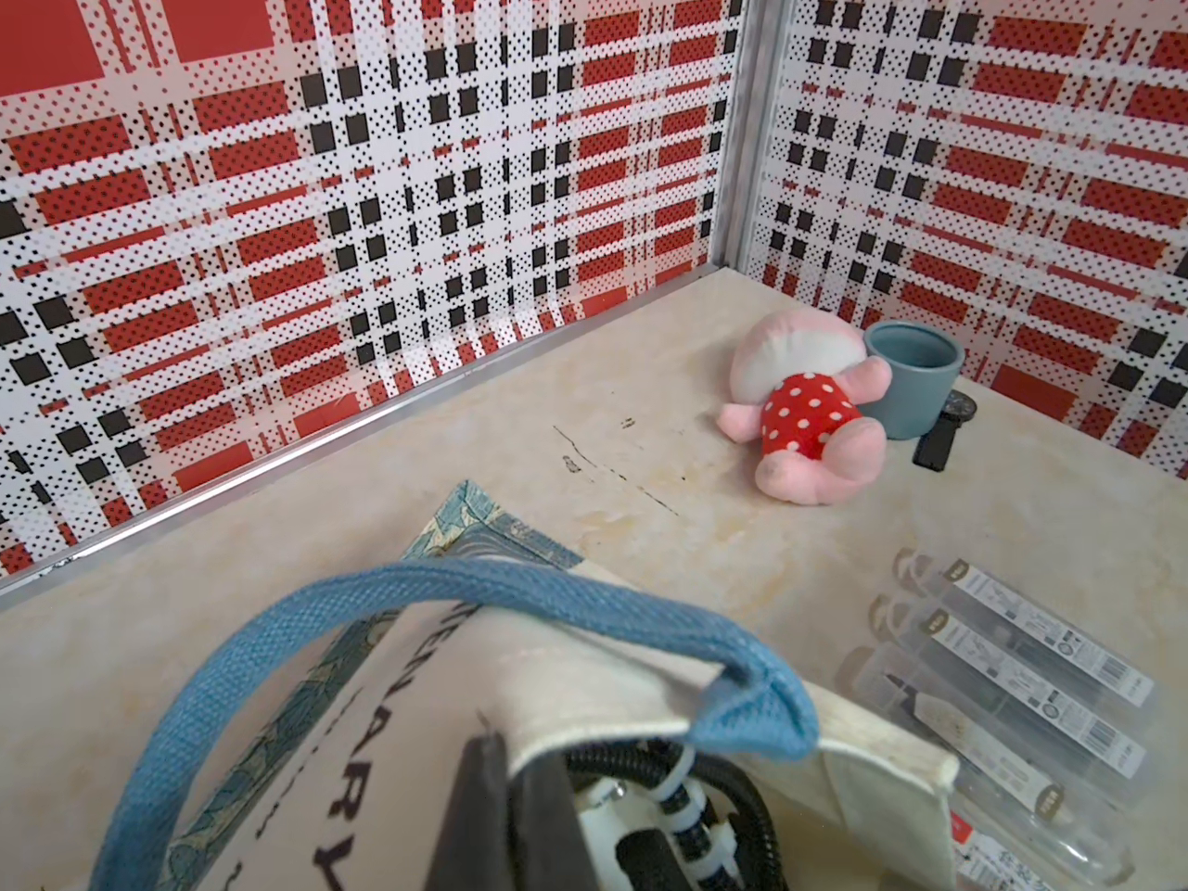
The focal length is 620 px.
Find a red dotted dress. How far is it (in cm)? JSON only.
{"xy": [808, 405], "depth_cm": 49.3}
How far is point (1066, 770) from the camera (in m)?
0.347
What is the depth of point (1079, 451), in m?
0.542
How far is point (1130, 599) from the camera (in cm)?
43.1
